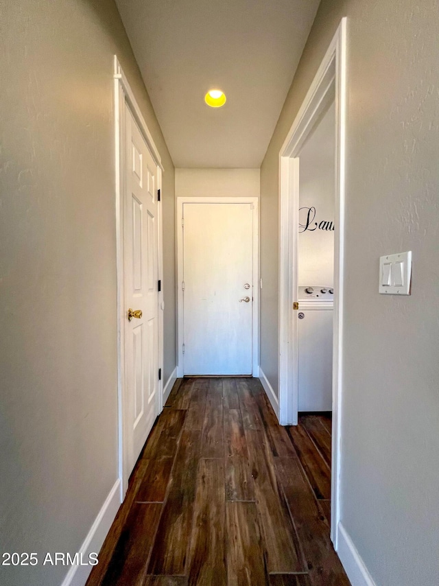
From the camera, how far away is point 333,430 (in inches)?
41.6

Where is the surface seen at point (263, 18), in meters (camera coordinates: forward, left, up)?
(1.26, -0.22, 1.36)

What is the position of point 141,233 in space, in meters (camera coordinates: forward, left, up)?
(1.67, 0.51, 0.39)

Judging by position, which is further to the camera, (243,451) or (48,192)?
(243,451)

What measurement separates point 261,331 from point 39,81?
8.27 feet

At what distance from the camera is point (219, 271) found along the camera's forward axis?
9.52 ft

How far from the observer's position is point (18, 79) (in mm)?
618

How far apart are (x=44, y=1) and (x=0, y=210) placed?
0.65 meters

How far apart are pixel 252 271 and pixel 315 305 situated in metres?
1.00

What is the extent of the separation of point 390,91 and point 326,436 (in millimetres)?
1903

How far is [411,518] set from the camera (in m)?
0.63

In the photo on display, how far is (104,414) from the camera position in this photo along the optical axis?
1083 mm

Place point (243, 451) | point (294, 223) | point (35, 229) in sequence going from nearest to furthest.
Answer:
point (35, 229) → point (243, 451) → point (294, 223)

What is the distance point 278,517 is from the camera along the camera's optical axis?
3.75 feet

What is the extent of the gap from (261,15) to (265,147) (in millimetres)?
1211

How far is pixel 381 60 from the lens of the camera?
742 millimetres

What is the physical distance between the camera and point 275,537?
1.05 m

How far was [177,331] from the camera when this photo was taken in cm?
290

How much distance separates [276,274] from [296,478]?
54.0 inches

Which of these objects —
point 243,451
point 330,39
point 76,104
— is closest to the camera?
point 76,104

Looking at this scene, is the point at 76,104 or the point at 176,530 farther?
the point at 176,530

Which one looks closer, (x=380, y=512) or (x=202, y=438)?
(x=380, y=512)

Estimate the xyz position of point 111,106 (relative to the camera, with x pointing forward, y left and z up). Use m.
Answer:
(1.17, 0.50, 0.86)
